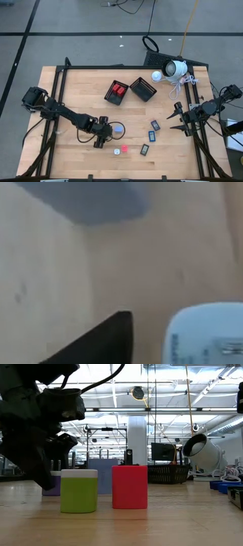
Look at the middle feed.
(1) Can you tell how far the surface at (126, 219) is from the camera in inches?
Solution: 4.9
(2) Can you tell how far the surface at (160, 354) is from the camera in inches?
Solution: 4.7
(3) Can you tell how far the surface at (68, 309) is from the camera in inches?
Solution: 5.0
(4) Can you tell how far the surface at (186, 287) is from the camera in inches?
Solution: 4.7
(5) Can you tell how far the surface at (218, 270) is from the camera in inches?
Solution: 4.7
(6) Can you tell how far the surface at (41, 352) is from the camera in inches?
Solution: 5.0
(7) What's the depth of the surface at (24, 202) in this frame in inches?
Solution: 5.2
